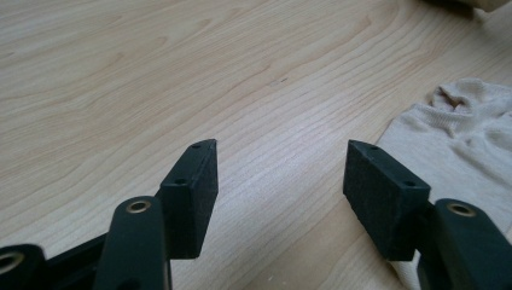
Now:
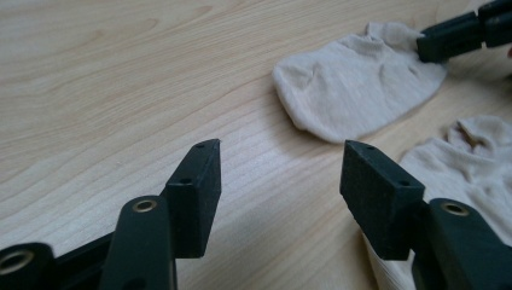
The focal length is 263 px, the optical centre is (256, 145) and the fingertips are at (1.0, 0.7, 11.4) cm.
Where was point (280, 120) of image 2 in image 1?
[278, 105]
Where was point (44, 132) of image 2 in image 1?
[88, 137]
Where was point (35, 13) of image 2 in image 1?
[69, 47]
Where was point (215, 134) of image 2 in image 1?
[224, 123]
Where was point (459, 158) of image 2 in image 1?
[440, 118]
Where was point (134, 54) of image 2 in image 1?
[150, 68]
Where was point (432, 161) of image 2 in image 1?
[416, 123]
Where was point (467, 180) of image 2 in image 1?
[450, 136]
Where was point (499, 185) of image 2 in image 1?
[480, 137]
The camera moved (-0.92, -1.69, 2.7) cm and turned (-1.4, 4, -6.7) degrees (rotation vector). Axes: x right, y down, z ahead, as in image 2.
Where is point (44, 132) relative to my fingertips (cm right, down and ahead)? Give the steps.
Match in image 1: (88, 137)
Lens distortion: small
With the camera's turn undone = (88, 137) rotated by (1.4, -4, 6.7) degrees = (63, 108)
Disparity in y = 108 - 132 = -24 px
Pixels from centre = 108 - 145 = -37 px
Depth = (focal length * move down - pixels from centre * move ahead) / disparity = (263 * (-1.69) - (-37) * 2.7) / (-24) = (-444.47 - (-99.9)) / (-24) = -344.57 / (-24) = 14.4 cm
Right of the camera: about -11.8 cm
Down from the camera: about -0.7 cm
Offset = (right, down, depth) - fingertips = (-11.8, -0.7, 14.4) - (1.0, 0.7, 11.4) = (-12.8, -1.4, 3.0) cm
If I closed now, would that point be between the fingertips? no
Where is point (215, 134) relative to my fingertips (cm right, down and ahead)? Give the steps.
Match in image 1: (224, 123)
Lens distortion: small
With the camera's turn undone = (224, 123) rotated by (1.4, -4, 6.7) degrees = (208, 112)
Disparity in y = 112 - 134 = -22 px
Pixels from centre = 112 - 145 = -33 px
Depth = (focal length * move down - pixels from centre * move ahead) / disparity = (263 * (-1.69) - (-33) * 2.7) / (-22) = (-444.47 - (-89.1)) / (-22) = -355.37 / (-22) = 16.2 cm
Right of the camera = (x - centre x) * depth / focal length = (215 - 256) * 16.2 / 263 = -2.5 cm
Down from the camera = (y - centre y) * depth / focal length = (134 - 145) * 16.2 / 263 = -0.7 cm
Offset = (right, down, depth) - fingertips = (-2.5, -0.7, 16.2) - (1.0, 0.7, 11.4) = (-3.5, -1.4, 4.8) cm
If I closed now, would that point be between the fingertips? no
